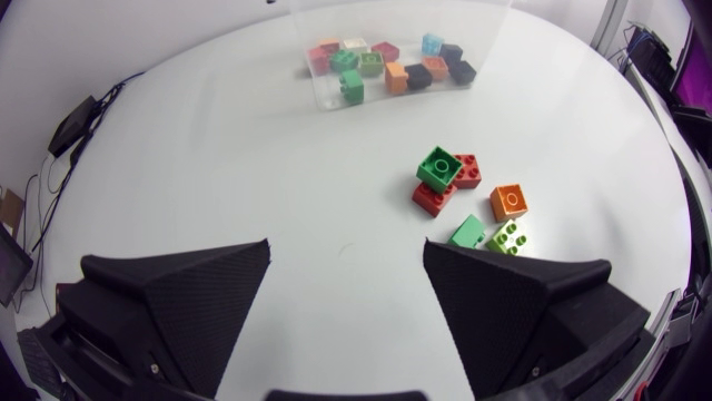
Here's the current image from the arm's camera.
(1) I'm wondering how far the small green square duplo brick at (438, 168) is from the orange brick at (507, 201). Round it. Tell me briefly.
Solution: About 3 inches, straight-line.
(2) Tell me the distance from the viewpoint to the small green square duplo brick at (438, 168). Round it. Answer in a sentence.
Solution: That's 9 inches.
(3) Across, is the small green square duplo brick at (438, 168) bigger than 3 inches? Yes or no?
Solution: no
(4) what depth is the orange brick at (507, 201) at
Round it. Tell me briefly.
Solution: 8 inches from the camera.
